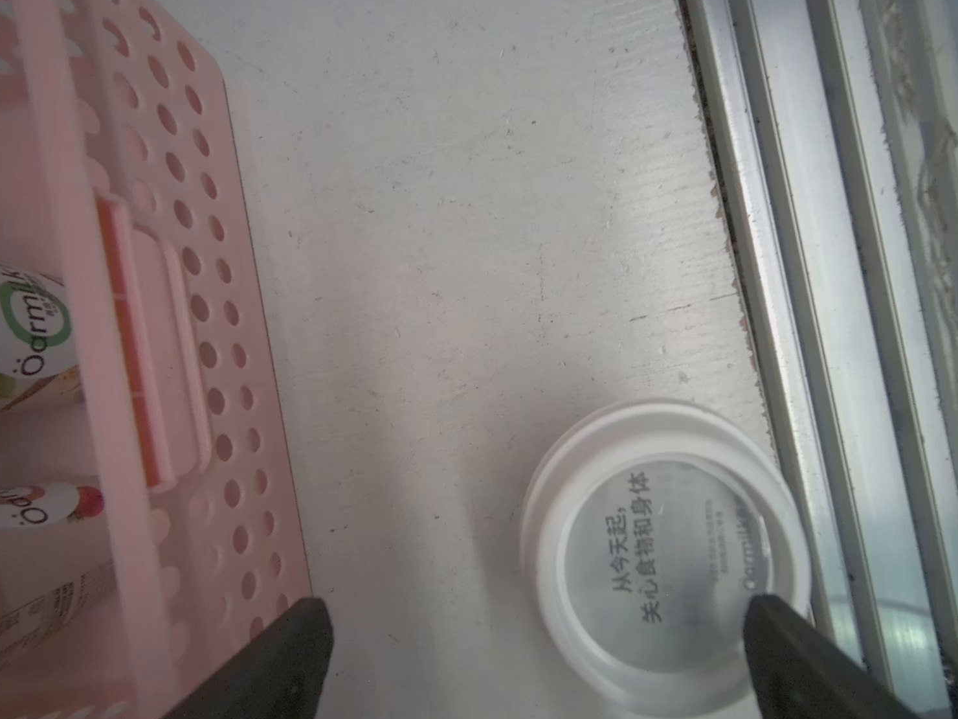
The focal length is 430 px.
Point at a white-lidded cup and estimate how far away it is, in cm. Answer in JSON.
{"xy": [661, 528], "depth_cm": 10.9}
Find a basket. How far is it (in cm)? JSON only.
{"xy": [44, 129], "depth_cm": 10.0}
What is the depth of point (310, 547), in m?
0.183
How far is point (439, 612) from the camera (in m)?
0.182
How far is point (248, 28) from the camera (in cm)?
18.1
